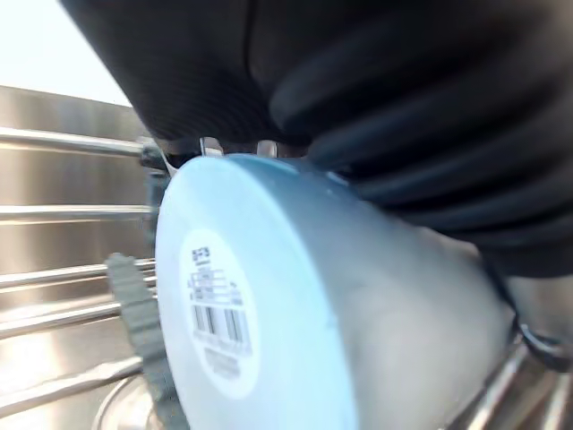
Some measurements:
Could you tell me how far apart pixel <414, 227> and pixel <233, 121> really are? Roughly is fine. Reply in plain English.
A straight line from pixel <414, 227> to pixel <233, 121> would be 56 millimetres long.

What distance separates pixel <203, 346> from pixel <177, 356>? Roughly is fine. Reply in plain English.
Pixel <177, 356> lies at a distance from pixel <203, 346> of about 18 millimetres.

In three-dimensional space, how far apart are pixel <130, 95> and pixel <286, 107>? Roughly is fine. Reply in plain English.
From pixel <130, 95> to pixel <286, 107> it is 44 millimetres.

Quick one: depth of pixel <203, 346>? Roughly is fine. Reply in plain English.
The distance from the camera to pixel <203, 346> is 78 millimetres.

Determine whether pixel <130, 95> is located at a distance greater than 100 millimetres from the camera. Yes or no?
No

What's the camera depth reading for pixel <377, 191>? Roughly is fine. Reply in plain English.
The camera's distance to pixel <377, 191> comes out to 62 millimetres.

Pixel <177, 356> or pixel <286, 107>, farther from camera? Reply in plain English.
Between pixel <177, 356> and pixel <286, 107>, the one lying at greater depth is pixel <177, 356>.

